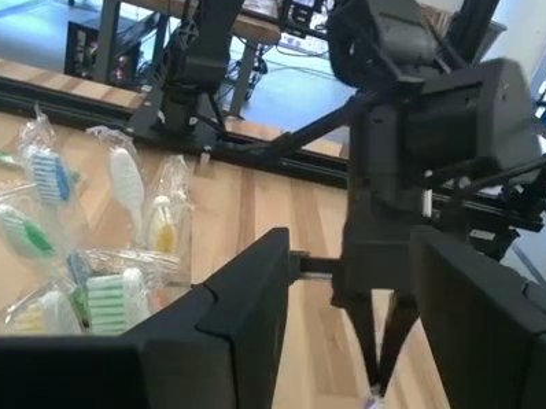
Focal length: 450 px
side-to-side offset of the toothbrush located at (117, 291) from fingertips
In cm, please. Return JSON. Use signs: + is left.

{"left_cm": 7.0}

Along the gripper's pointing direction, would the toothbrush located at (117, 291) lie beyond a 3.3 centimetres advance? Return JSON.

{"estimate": false}

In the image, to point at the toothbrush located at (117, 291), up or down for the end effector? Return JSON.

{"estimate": "down"}

